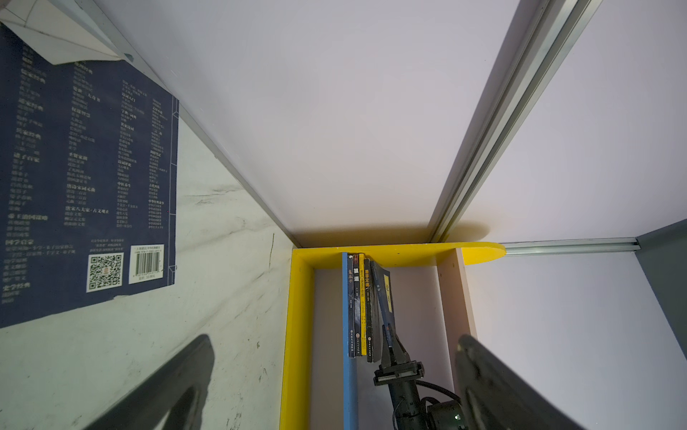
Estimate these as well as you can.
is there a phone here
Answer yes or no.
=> no
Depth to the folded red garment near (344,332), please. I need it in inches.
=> folded red garment not visible
